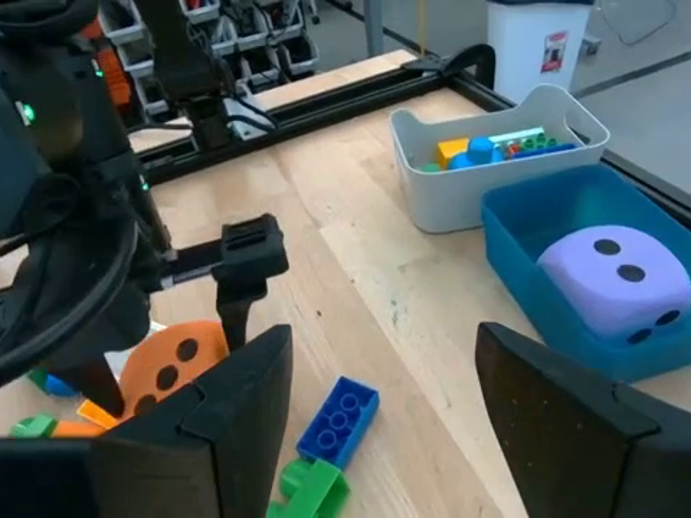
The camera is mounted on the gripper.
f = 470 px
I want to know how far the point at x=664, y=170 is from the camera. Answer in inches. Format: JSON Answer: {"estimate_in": 72.1}
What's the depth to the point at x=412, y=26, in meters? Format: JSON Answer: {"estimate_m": 3.346}
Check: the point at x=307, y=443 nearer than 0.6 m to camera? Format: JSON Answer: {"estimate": true}
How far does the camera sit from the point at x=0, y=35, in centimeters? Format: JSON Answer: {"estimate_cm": 17.5}
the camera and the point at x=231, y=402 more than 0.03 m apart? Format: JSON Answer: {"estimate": true}
